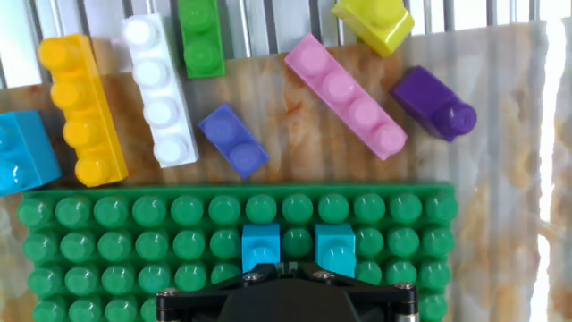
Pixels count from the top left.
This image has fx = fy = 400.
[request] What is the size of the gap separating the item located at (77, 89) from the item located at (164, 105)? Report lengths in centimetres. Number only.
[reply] 3.7
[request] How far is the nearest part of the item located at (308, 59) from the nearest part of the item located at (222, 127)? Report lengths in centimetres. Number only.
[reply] 6.1
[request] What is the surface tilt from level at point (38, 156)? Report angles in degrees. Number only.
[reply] 89
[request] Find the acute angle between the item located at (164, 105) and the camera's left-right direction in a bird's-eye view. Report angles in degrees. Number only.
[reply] 78
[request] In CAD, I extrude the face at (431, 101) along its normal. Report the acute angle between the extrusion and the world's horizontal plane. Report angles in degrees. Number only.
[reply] 60
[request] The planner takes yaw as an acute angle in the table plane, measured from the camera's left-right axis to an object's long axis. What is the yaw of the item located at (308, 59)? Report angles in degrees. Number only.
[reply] 45
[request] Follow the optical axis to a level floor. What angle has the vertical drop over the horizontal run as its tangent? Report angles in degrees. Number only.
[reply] 79
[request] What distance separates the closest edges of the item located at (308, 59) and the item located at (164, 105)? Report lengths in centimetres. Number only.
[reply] 9.1
